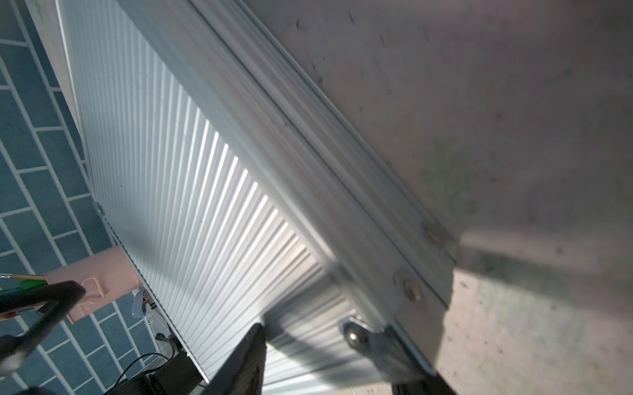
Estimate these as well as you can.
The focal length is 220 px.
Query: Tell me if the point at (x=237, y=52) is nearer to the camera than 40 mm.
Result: Nope.
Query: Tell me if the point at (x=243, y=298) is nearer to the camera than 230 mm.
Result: Yep.
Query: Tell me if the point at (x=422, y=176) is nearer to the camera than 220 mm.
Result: Yep.
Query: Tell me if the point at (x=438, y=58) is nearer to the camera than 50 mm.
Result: Nope.
